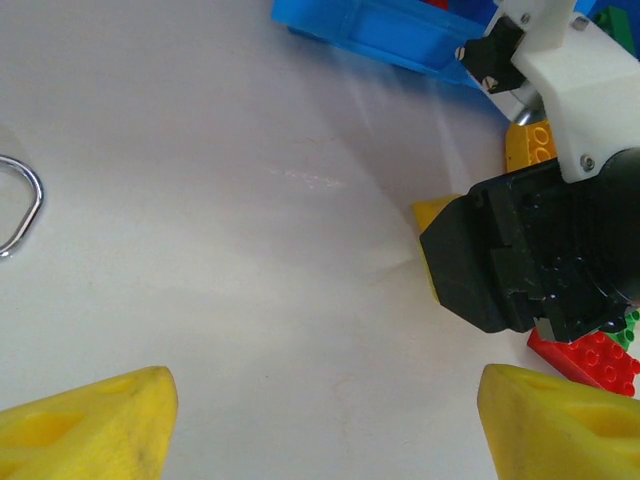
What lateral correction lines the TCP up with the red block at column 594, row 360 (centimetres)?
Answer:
right by 16.1cm
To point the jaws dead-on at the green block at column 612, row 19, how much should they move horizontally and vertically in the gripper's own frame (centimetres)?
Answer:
right by 22.7cm, then up by 9.5cm
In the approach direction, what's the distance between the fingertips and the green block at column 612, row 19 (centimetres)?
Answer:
around 28.5cm
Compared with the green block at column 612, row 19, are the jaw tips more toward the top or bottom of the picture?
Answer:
bottom
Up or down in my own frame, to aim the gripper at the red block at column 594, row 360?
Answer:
down
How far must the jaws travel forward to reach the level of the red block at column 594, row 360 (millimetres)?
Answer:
around 109mm
